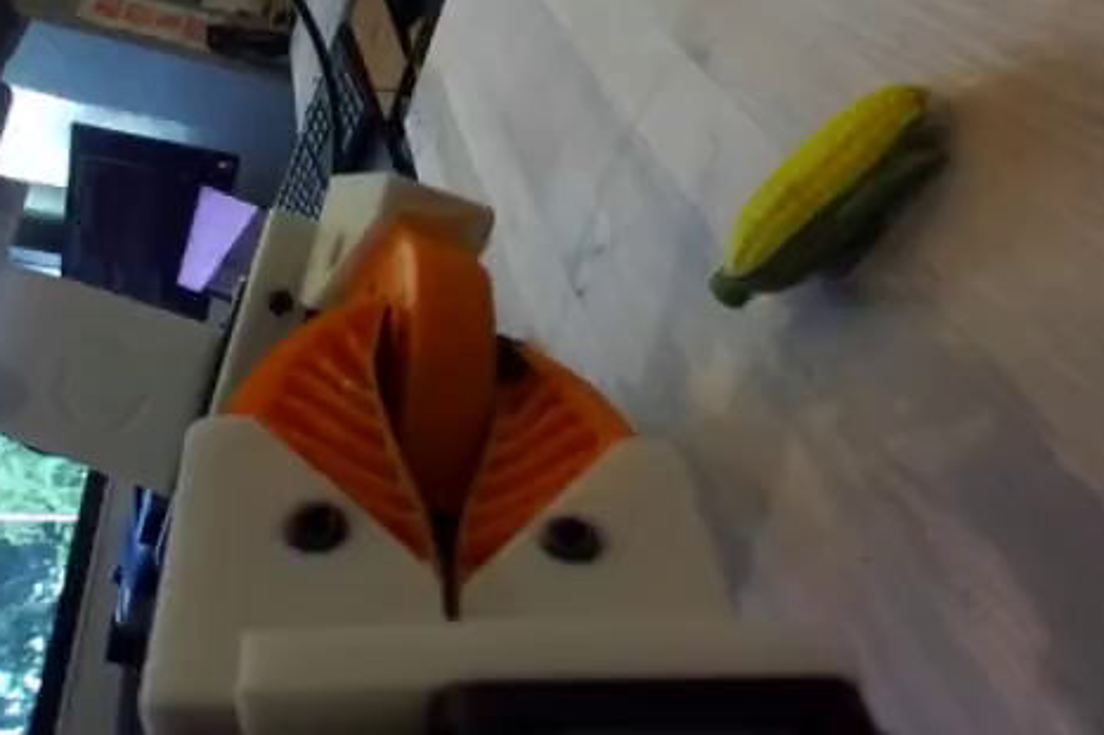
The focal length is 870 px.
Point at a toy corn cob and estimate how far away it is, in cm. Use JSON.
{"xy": [816, 213], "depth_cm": 27.4}
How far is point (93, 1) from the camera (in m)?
3.15
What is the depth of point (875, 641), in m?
0.26
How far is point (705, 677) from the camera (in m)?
0.11
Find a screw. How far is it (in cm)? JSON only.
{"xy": [317, 521], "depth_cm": 14.5}
